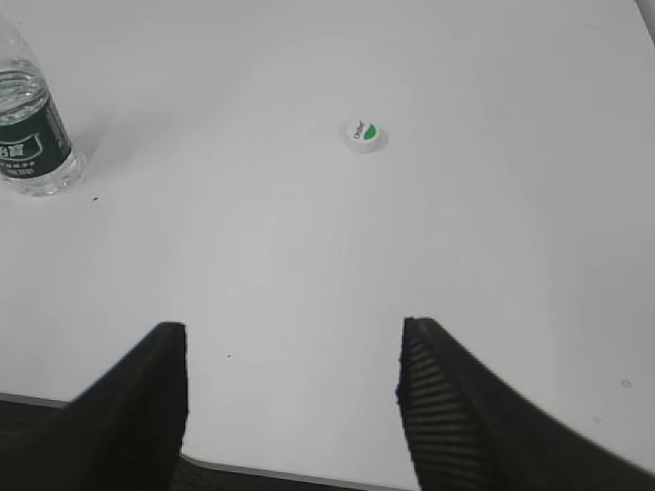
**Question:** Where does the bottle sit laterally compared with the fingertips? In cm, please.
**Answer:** 18.9 left

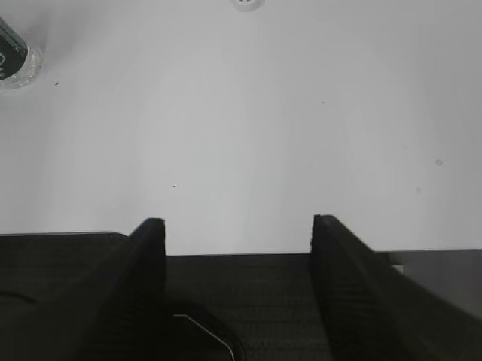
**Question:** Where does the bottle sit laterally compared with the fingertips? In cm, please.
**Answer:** 21.5 left

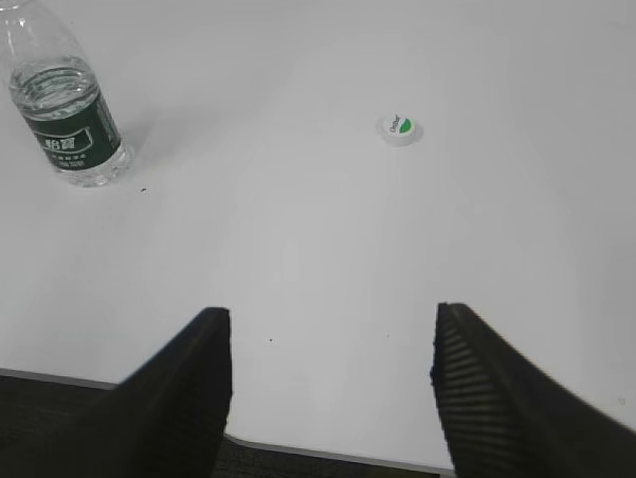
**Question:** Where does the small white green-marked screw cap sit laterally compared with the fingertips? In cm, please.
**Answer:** 6.3 right

